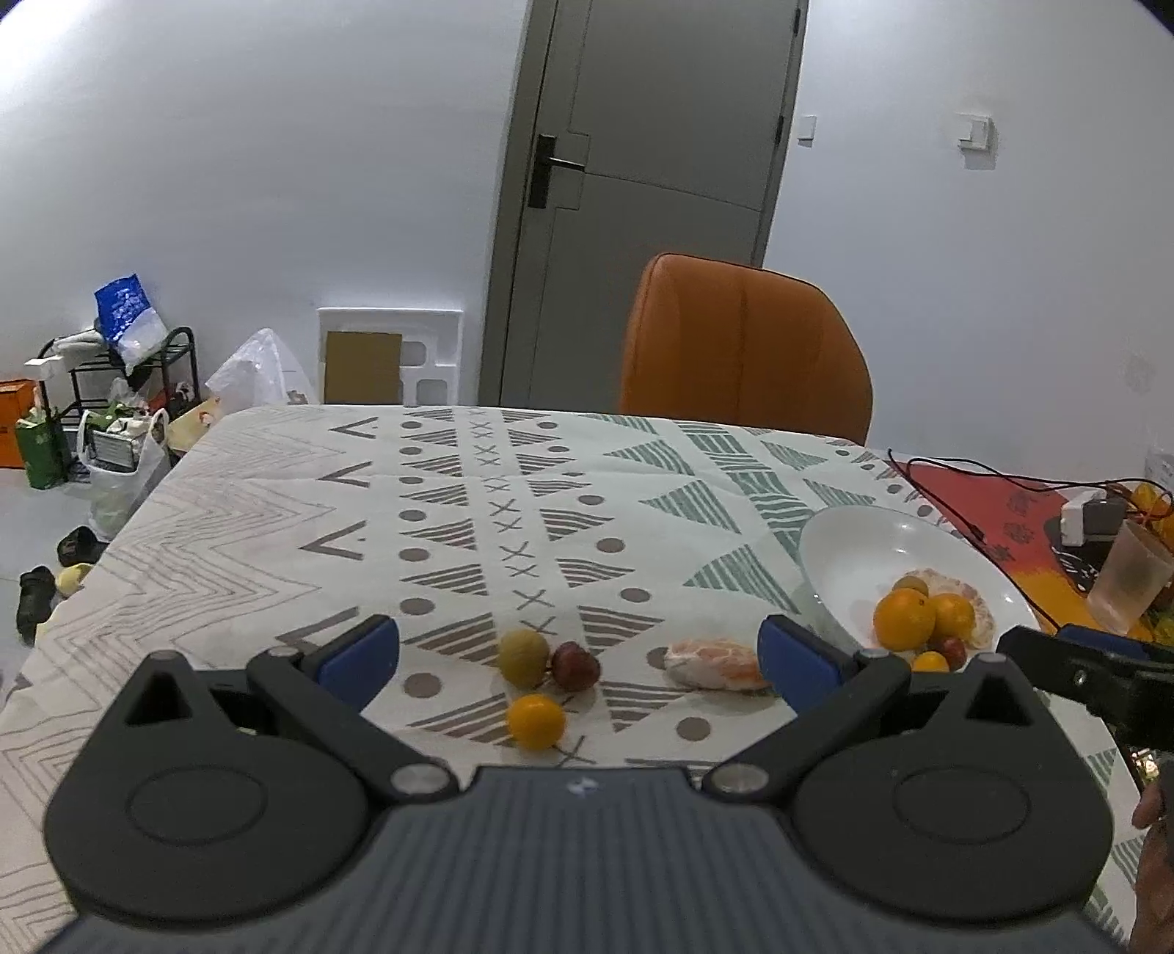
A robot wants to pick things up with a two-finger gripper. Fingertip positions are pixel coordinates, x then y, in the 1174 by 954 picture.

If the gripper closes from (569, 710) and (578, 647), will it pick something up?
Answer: Yes

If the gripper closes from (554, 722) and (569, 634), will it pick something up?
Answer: No

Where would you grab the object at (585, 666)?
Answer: [[471, 636], [629, 706]]

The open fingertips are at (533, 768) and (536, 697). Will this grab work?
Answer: Yes

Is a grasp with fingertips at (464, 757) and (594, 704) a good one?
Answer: Yes

